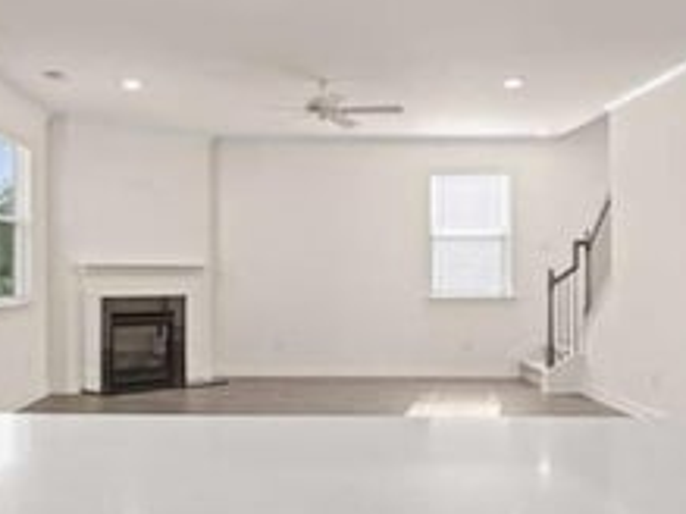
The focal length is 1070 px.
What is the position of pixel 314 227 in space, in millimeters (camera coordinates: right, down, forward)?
(-322, -316, 11656)

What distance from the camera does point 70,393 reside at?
9.98 metres

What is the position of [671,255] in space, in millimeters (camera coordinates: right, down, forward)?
(2371, -5, 7964)

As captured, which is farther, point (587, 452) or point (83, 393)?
point (83, 393)

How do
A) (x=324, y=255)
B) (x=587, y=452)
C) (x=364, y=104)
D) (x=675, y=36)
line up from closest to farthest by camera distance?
(x=587, y=452) < (x=675, y=36) < (x=364, y=104) < (x=324, y=255)

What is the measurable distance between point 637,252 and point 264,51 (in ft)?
11.8

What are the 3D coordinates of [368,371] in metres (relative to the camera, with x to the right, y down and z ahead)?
(0.25, 1.24, 11.63)

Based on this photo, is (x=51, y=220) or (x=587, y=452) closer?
(x=587, y=452)

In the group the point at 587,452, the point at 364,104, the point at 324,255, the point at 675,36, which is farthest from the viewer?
the point at 324,255

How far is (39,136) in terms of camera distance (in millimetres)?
9641

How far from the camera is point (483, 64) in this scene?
7.55m

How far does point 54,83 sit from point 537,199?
18.5ft

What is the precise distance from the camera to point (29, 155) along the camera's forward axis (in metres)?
9.35

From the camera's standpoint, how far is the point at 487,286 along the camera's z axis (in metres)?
11.8

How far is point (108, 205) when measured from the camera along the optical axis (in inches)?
412

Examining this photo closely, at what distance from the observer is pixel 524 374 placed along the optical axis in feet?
37.4

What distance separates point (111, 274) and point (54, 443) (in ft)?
29.1

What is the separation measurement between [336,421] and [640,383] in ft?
23.5

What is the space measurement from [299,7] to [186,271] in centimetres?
536

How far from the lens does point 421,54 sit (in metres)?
7.21

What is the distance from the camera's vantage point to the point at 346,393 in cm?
1002

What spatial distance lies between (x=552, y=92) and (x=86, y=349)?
4850 mm

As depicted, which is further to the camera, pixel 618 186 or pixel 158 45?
pixel 618 186
